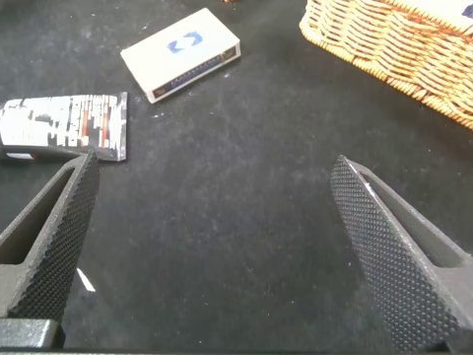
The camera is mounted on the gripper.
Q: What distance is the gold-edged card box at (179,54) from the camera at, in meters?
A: 0.289 m.
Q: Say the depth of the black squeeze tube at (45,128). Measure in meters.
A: 0.261 m.
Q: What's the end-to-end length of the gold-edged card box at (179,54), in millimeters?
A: 96 mm.
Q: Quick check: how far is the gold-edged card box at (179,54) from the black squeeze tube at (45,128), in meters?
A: 0.133 m.
